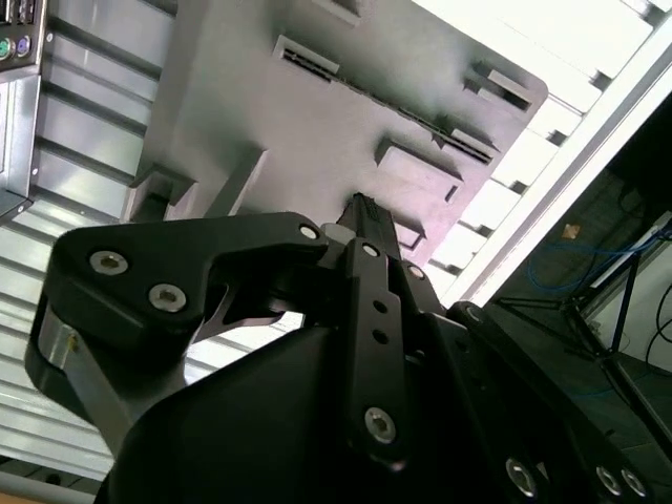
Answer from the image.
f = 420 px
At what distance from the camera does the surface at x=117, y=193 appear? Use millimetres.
It's 300 millimetres away.
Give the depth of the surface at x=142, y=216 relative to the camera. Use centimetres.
I'd estimate 27.0 centimetres.
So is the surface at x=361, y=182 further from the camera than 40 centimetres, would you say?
No
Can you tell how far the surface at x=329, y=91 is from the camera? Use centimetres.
25.3 centimetres or so.
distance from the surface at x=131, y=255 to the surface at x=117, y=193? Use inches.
10.0 inches
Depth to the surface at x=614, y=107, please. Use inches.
I'd estimate 10.2 inches.
